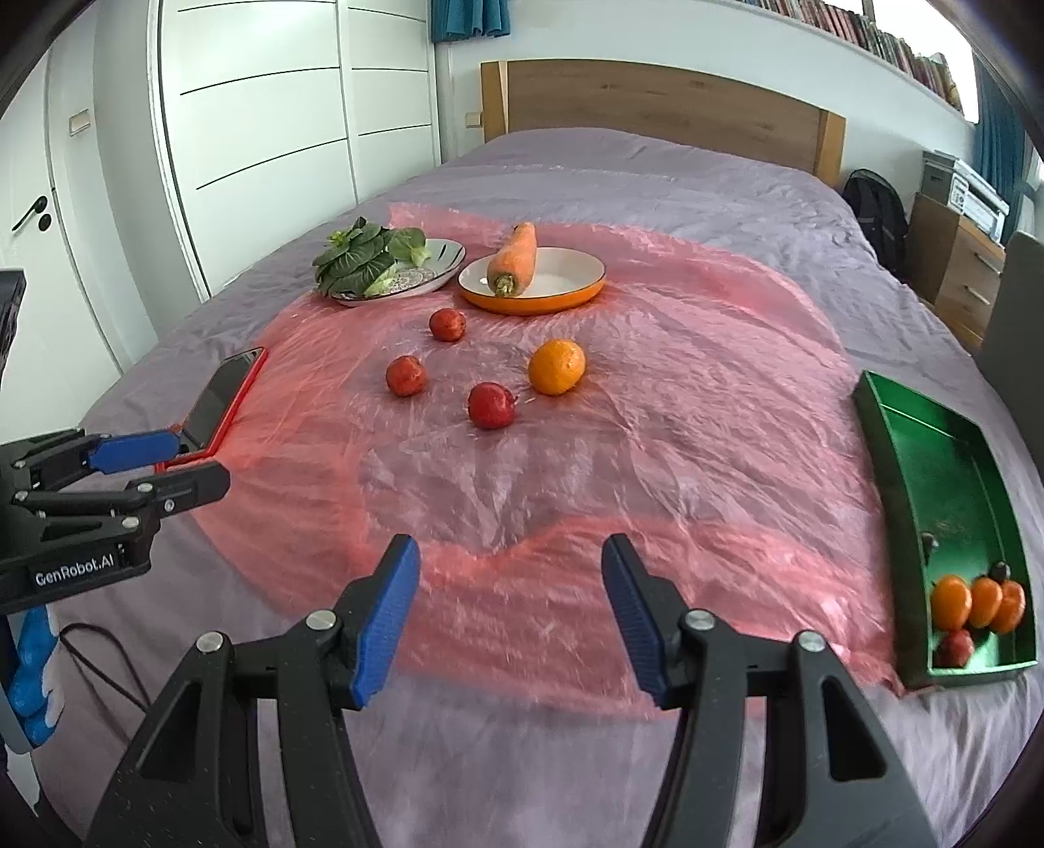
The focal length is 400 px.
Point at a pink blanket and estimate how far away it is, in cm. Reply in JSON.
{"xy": [708, 437], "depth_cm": 24.9}
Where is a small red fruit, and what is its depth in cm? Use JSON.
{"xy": [491, 404], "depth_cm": 27.1}
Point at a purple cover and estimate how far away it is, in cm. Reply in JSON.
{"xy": [462, 766], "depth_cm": 13.1}
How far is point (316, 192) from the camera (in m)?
1.03
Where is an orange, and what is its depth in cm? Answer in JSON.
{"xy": [556, 366], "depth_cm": 28.6}
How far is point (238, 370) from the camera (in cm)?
35.6
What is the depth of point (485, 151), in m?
1.17
